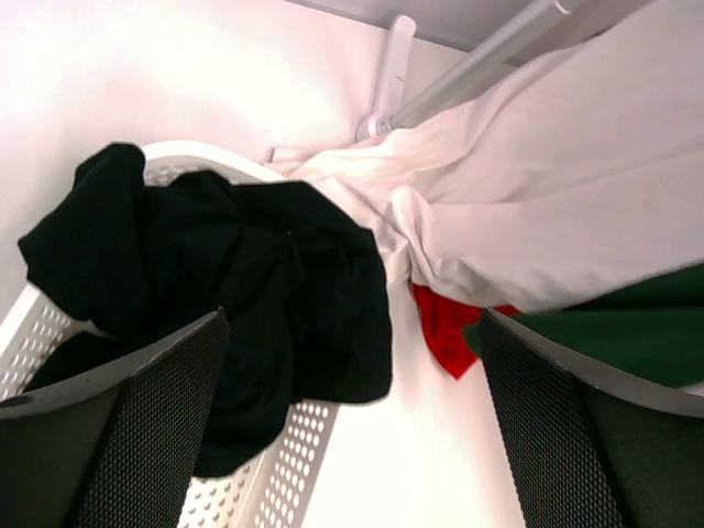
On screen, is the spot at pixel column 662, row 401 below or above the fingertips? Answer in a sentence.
The spot at pixel column 662, row 401 appears below the fingertips in the frame.
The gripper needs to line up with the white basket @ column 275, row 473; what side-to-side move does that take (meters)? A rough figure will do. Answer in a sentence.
The left/right displacement of the white basket @ column 275, row 473 relative to the tool tip is 0.07 m left.
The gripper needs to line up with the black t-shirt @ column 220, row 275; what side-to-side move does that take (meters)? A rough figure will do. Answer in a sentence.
The left/right displacement of the black t-shirt @ column 220, row 275 relative to the tool tip is 0.10 m left.
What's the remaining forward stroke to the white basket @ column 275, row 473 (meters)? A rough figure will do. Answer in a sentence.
Ignoring sideways offset, the white basket @ column 275, row 473 is ahead of the fingertips along the approach axis by 0.02 m.
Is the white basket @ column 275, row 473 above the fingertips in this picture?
No.
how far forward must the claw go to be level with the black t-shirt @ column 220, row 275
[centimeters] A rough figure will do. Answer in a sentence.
The axial distance from the jaws to the black t-shirt @ column 220, row 275 is 12 cm.
